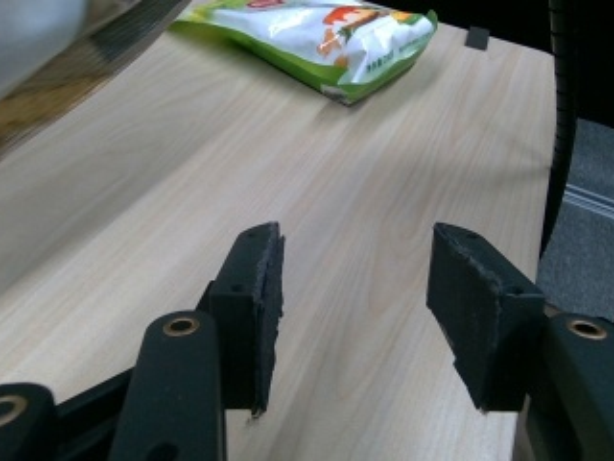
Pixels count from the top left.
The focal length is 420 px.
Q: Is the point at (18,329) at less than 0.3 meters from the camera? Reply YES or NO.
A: YES
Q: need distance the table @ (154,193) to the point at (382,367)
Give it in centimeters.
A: 15.3 centimeters
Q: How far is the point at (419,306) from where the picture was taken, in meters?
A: 0.196 meters
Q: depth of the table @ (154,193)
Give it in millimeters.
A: 234 millimeters
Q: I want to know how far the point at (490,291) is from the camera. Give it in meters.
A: 0.074 meters
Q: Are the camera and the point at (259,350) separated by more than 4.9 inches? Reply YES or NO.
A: NO
